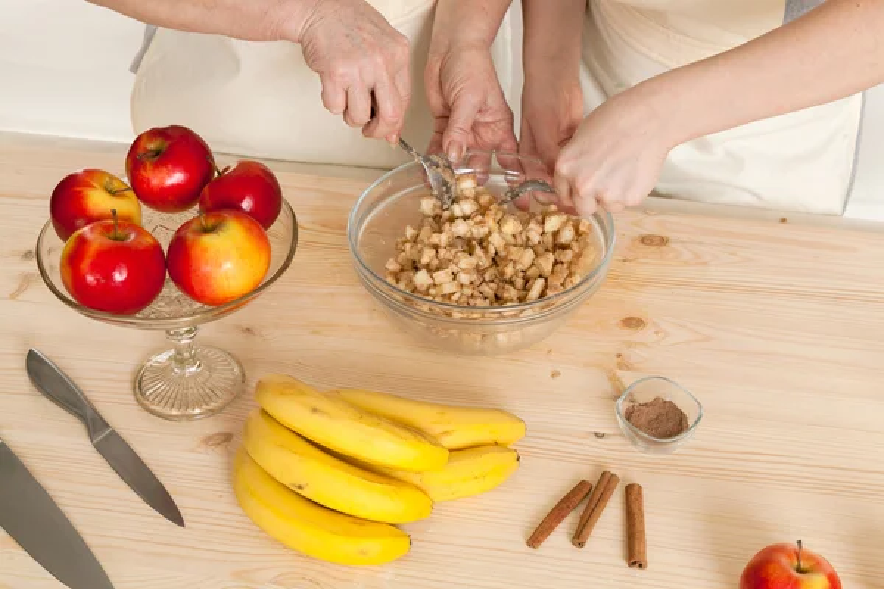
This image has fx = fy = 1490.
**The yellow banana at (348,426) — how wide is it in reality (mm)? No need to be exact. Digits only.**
36

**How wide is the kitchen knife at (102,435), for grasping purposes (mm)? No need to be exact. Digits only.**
20

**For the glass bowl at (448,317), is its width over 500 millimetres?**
No.

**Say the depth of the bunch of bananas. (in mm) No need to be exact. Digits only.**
1157

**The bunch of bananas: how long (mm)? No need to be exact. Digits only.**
217

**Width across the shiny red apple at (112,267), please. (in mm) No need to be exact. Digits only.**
79

